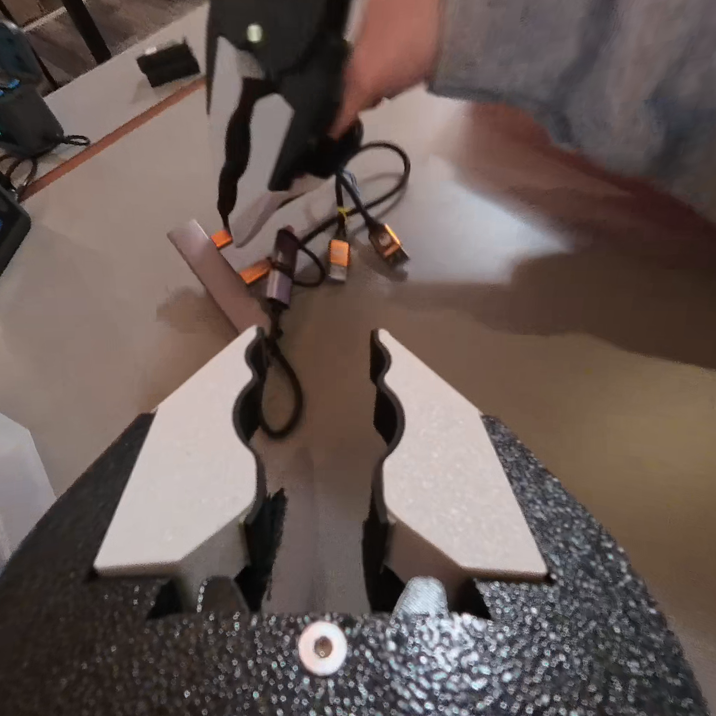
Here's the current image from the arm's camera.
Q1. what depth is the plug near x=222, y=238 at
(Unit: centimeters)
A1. Roughly 25.8 centimetres

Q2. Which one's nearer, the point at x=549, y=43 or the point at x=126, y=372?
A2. The point at x=549, y=43

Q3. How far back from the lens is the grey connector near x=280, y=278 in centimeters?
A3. Roughly 23.7 centimetres

